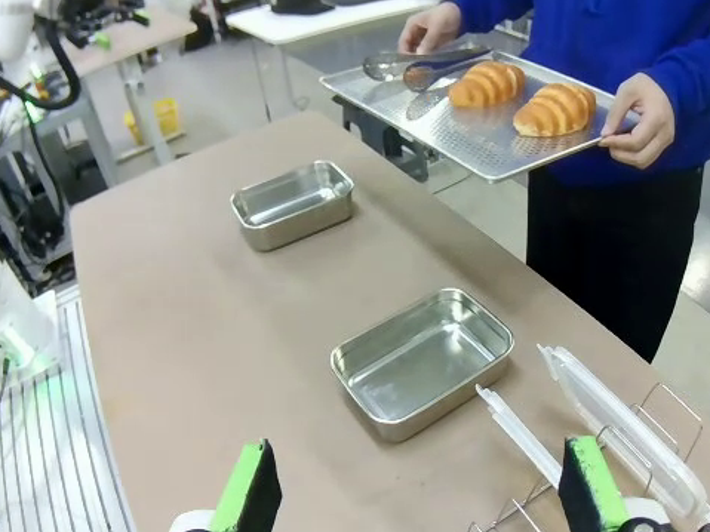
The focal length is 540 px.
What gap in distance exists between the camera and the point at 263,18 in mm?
1916

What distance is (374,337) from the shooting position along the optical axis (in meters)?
0.621

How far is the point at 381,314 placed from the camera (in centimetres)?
69.8

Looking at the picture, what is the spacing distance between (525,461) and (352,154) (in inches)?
27.09

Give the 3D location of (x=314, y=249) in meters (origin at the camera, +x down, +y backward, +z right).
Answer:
(-0.025, -0.823, -0.062)

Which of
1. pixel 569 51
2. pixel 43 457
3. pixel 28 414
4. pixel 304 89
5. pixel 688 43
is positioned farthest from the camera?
pixel 304 89

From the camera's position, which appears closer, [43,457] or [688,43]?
[688,43]

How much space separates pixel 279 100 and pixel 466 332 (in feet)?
9.809

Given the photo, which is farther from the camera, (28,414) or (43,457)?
(28,414)

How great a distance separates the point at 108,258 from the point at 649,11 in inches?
36.51

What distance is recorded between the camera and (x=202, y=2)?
4.258 m

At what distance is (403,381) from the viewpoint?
61.0 centimetres

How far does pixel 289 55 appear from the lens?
160.81 inches

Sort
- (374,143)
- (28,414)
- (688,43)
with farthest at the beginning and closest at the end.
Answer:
(374,143) → (28,414) → (688,43)

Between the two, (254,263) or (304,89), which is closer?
(254,263)

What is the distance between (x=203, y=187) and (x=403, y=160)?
1.645 m

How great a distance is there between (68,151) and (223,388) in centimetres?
246.1

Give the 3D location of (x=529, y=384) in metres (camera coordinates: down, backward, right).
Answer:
(0.135, -0.582, 0.200)

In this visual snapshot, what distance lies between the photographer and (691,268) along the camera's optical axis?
1890 millimetres

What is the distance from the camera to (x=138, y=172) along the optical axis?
9.422 ft

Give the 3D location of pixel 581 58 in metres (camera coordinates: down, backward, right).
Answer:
(-0.297, -0.677, 0.318)

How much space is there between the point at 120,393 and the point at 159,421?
86mm

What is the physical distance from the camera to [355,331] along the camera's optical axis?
26.95 inches
